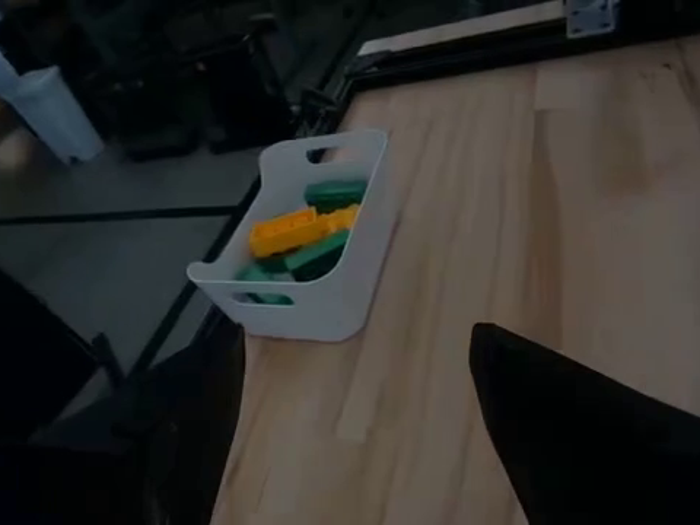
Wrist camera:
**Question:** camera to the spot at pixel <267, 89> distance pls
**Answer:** 2.46 m

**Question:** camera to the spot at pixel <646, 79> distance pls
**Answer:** 0.52 m

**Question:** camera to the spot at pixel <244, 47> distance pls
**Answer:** 2.33 m

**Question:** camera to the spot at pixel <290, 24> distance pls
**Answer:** 3.63 m

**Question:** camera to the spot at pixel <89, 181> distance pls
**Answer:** 3.06 m

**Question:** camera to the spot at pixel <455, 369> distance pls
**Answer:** 0.34 m

